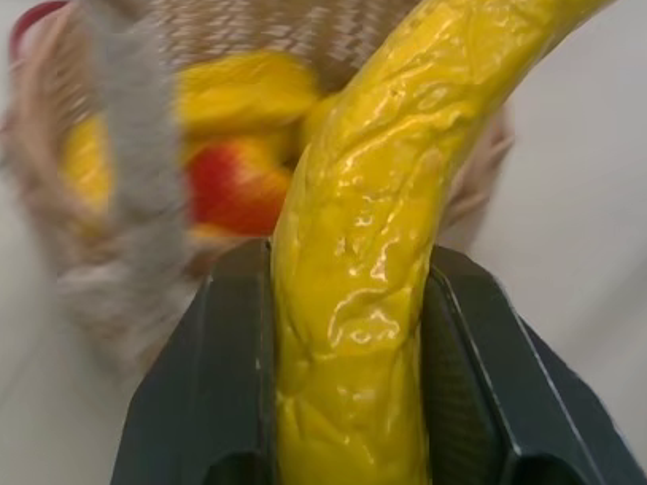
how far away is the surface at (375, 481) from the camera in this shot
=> Depth: 0.066 m.
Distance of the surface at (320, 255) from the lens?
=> It's 0.071 m away.
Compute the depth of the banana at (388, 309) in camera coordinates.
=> About 0.070 m from the camera.
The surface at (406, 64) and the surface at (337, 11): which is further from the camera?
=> The surface at (337, 11) is farther.
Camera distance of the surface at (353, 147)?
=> Roughly 0.075 m.
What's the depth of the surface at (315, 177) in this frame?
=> Its depth is about 0.075 m.
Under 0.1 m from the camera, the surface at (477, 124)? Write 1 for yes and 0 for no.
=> 1
